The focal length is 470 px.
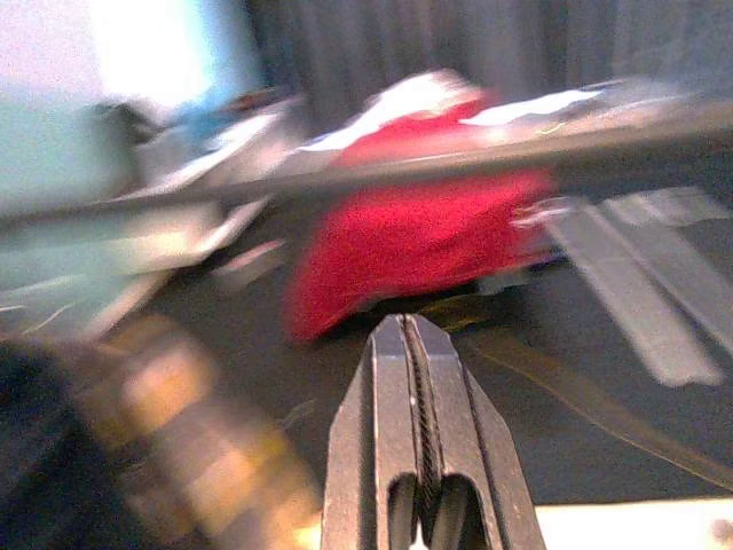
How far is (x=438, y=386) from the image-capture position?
7.4 centimetres

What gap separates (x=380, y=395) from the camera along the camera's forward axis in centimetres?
7.9

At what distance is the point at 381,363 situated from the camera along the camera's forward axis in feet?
0.265

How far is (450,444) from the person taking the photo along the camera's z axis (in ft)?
0.247

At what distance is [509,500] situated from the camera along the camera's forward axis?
66 mm

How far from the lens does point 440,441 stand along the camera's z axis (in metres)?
0.080

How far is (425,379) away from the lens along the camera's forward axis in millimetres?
74

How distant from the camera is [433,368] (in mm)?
77
